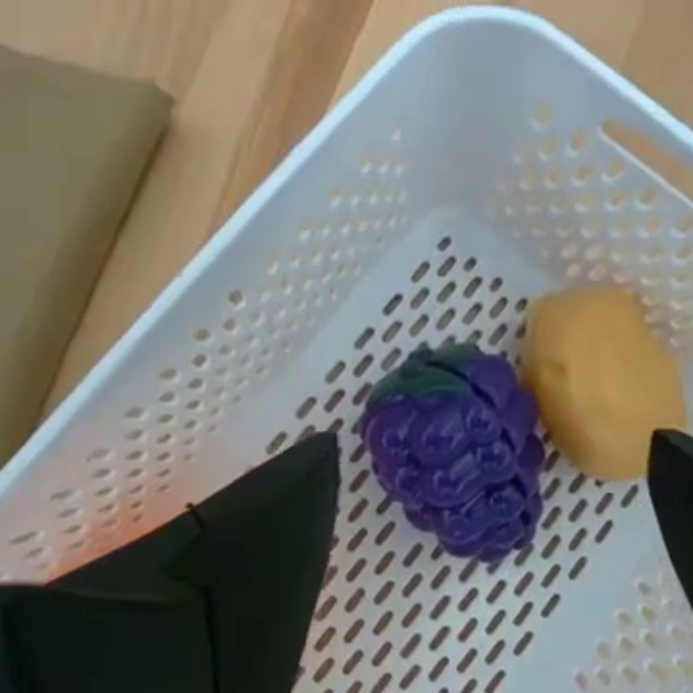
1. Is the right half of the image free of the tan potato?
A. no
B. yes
A
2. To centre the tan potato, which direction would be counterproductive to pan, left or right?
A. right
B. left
B
